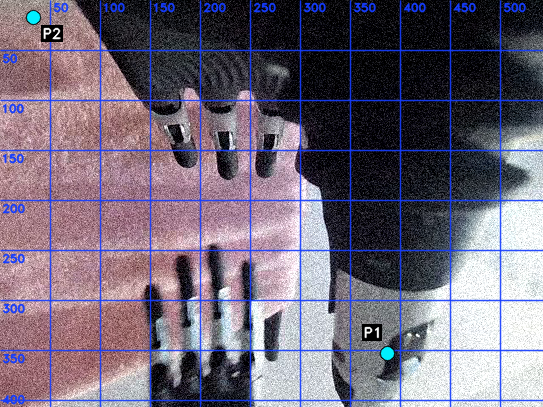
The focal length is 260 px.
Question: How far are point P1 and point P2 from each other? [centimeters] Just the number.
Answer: 23

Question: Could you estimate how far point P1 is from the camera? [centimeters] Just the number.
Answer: 10

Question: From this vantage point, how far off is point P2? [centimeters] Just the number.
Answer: 13

